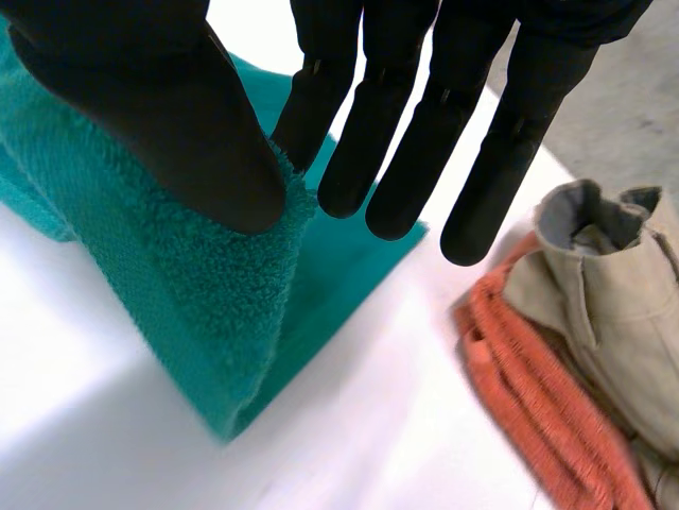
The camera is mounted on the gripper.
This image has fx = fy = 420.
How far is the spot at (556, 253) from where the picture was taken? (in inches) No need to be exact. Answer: The spot at (556, 253) sits about 10 inches away.
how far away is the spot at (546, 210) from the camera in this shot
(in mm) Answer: It's roughly 344 millimetres from the lens.
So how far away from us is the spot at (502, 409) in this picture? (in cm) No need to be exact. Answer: It's roughly 28 centimetres from the lens.
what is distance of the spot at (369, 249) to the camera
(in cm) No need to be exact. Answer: Looks like 32 centimetres.
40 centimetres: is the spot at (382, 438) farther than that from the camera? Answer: no
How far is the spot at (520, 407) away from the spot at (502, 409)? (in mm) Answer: 12 millimetres
